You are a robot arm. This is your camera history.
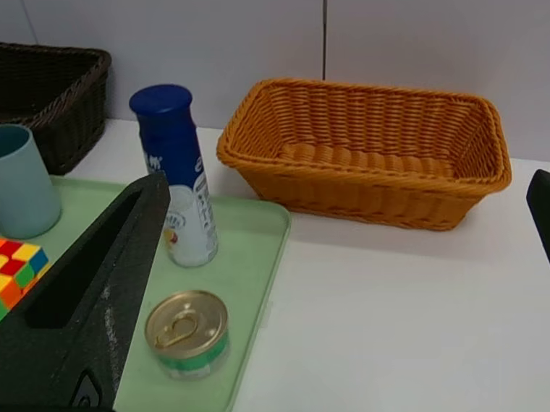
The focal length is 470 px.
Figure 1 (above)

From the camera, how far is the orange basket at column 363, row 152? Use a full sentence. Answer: The camera sees the orange basket at column 363, row 152 at a depth of 603 millimetres.
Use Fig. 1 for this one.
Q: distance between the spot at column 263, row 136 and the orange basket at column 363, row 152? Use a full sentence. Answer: distance from the spot at column 263, row 136 to the orange basket at column 363, row 152 is roughly 131 millimetres
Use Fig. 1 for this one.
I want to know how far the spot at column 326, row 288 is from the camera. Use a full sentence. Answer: Measured from the camera, the spot at column 326, row 288 is 449 millimetres away.
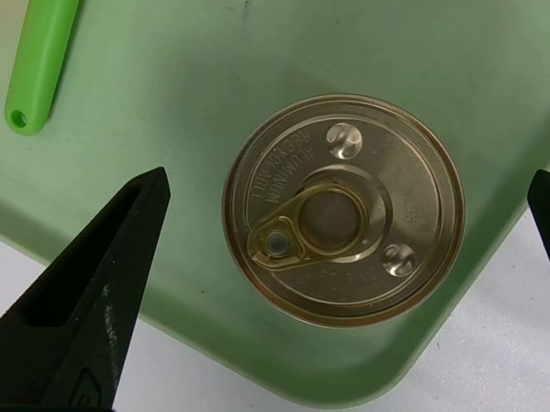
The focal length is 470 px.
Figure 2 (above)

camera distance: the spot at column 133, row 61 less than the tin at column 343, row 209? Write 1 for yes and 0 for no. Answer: 0
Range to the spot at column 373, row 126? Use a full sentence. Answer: The z-distance from the camera to the spot at column 373, row 126 is 124 millimetres.
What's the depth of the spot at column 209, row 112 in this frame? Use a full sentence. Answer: Relative to the camera, the spot at column 209, row 112 sits at a depth of 170 millimetres.
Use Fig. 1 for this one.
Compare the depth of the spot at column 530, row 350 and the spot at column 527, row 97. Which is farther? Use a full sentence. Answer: Between the spot at column 530, row 350 and the spot at column 527, row 97, the more distant from the lens is the spot at column 527, row 97.
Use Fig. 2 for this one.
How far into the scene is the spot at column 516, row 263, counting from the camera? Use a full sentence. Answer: The camera's distance to the spot at column 516, row 263 comes out to 166 millimetres.
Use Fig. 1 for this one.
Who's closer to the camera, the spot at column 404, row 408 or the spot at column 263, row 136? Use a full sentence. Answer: Between the spot at column 404, row 408 and the spot at column 263, row 136, the one closer to the camera is the spot at column 404, row 408.
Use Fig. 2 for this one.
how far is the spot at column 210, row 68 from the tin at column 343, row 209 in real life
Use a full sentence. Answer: The vector from the tin at column 343, row 209 to the spot at column 210, row 68 has a length of 75 millimetres.
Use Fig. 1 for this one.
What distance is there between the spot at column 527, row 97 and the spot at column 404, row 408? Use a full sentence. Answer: The estimated distance from the spot at column 404, row 408 to the spot at column 527, row 97 is 401 millimetres.
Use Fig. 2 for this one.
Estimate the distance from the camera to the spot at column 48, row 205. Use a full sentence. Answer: The spot at column 48, row 205 sits 188 millimetres from the camera.
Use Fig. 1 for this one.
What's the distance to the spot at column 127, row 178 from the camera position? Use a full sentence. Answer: The spot at column 127, row 178 has a depth from the camera of 608 millimetres.
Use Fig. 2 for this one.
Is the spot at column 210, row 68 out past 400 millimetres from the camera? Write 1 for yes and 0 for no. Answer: 0
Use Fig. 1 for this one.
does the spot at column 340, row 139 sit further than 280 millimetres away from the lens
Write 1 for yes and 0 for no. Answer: 1
